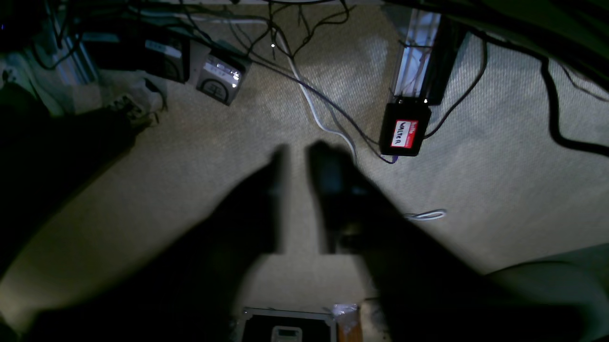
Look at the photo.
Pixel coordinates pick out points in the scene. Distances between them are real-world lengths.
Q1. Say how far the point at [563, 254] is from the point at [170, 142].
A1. ~94.2 centimetres

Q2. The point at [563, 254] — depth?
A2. ~61.5 centimetres

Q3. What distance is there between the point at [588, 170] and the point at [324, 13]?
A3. ~56.6 centimetres

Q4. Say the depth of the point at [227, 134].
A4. ~51.3 centimetres

